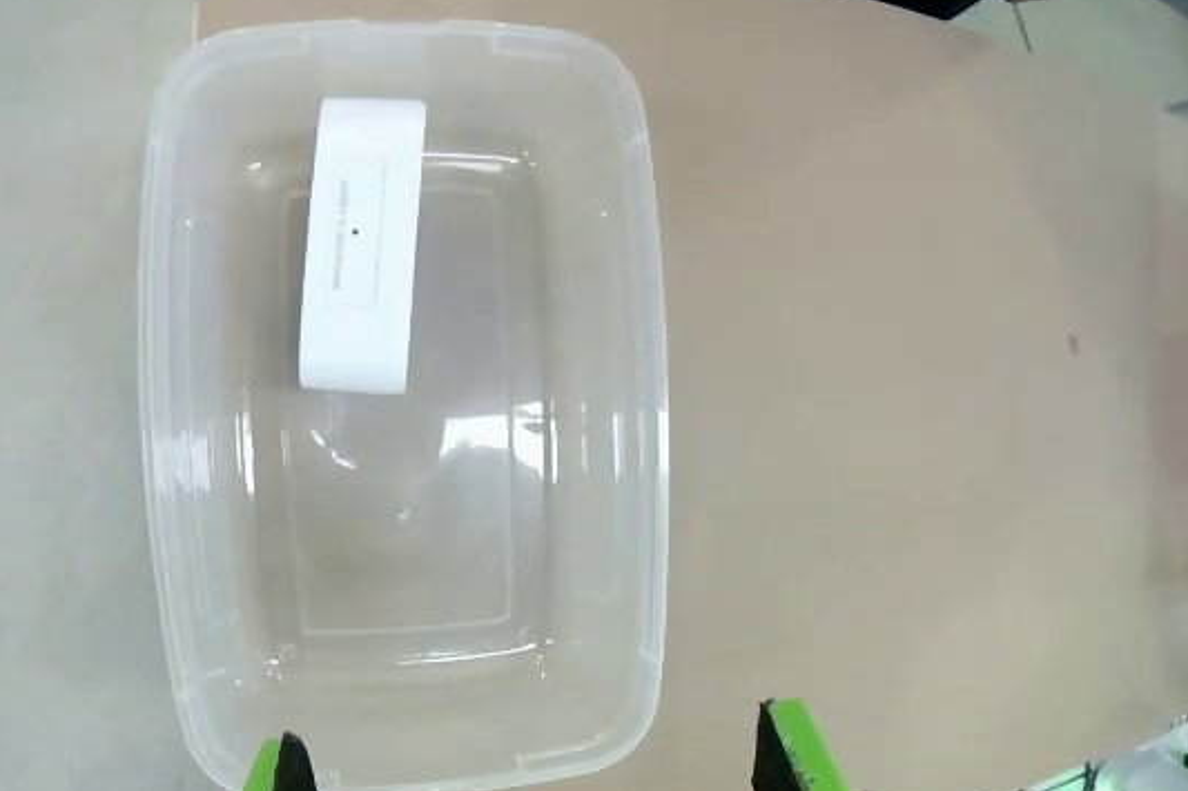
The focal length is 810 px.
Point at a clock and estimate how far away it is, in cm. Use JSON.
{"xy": [362, 243], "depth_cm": 32.7}
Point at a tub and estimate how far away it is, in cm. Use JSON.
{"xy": [638, 413], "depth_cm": 33.8}
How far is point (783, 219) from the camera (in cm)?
44.1
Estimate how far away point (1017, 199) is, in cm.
47.1
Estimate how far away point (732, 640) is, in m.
0.466
